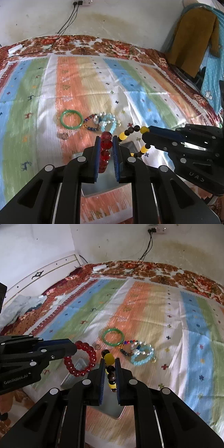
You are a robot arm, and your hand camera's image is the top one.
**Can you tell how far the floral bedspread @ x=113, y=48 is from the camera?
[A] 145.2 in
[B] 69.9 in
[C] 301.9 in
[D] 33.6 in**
[D] 33.6 in

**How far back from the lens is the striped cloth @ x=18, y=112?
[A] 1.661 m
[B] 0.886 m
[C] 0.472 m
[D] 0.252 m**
[D] 0.252 m

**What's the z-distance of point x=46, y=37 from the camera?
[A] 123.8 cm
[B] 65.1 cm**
[B] 65.1 cm

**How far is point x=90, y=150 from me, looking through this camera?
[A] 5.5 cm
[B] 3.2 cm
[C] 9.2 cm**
[C] 9.2 cm

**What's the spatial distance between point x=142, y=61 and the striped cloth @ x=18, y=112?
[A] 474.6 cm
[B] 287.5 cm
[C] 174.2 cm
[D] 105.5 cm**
[D] 105.5 cm

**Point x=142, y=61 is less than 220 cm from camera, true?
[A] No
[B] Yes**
[B] Yes

